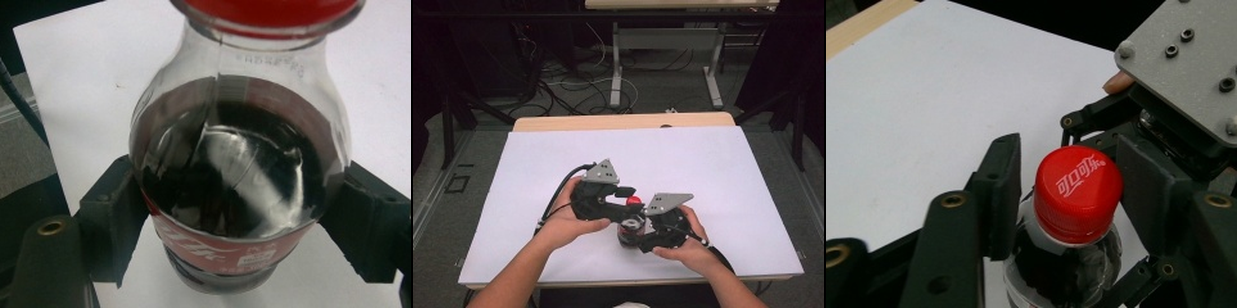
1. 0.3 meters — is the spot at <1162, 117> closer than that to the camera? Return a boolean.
true
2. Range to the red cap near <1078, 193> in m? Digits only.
0.100
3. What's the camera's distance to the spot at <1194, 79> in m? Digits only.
0.095
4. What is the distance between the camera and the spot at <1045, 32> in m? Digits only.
0.485
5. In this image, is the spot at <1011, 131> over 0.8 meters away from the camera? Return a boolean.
false
